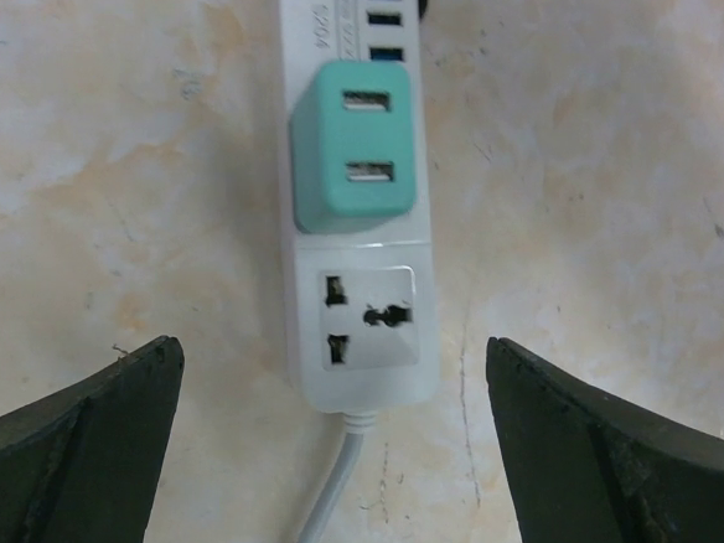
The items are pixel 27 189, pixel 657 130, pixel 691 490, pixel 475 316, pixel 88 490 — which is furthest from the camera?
pixel 657 130

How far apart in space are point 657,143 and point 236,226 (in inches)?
7.62

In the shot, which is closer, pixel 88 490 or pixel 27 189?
pixel 88 490

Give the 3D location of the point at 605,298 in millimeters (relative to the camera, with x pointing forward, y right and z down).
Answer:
(241, 107, 12)

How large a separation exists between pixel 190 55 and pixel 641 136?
19.8cm

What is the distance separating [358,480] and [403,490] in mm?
19

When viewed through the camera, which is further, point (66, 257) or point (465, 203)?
point (465, 203)

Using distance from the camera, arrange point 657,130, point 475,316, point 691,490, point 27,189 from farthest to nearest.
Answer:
point 657,130 > point 475,316 > point 27,189 > point 691,490

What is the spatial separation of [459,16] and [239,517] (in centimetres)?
21.9

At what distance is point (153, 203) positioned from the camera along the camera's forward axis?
0.632 feet

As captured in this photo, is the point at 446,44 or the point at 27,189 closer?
the point at 27,189

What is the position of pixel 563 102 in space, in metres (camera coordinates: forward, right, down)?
(0.239, 0.087, -0.074)

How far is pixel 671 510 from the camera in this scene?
2.76 inches

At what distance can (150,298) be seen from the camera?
0.191 meters

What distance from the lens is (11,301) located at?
179mm

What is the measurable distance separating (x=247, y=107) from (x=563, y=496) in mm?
167

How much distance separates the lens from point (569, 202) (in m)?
0.238

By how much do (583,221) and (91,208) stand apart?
20.1 centimetres

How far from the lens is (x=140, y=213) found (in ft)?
0.628

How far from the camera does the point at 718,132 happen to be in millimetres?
260

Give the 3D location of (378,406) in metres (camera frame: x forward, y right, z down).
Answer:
(0.181, 0.005, 0.045)

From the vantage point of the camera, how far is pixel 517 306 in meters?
0.230

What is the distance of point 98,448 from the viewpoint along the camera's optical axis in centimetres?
9.5
